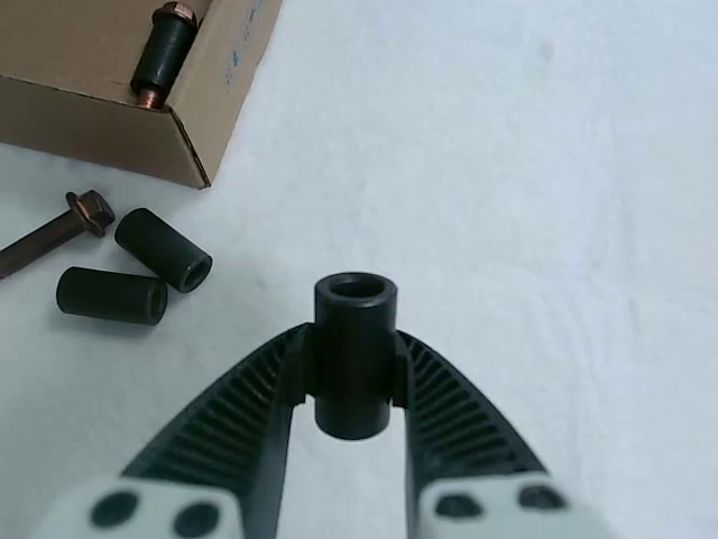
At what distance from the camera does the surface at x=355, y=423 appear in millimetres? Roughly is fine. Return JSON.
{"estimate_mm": 129}
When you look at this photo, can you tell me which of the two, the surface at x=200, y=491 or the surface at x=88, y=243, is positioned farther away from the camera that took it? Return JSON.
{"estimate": "surface at x=88, y=243"}
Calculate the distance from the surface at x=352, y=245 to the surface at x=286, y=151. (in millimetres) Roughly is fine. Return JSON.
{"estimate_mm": 55}
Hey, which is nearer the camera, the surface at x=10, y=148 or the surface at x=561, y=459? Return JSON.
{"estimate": "surface at x=561, y=459"}
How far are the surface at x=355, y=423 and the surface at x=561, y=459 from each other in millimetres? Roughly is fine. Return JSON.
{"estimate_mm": 100}
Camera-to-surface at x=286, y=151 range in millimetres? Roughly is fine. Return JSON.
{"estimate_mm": 229}
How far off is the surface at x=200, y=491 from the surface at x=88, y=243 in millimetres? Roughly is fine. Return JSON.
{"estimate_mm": 169}
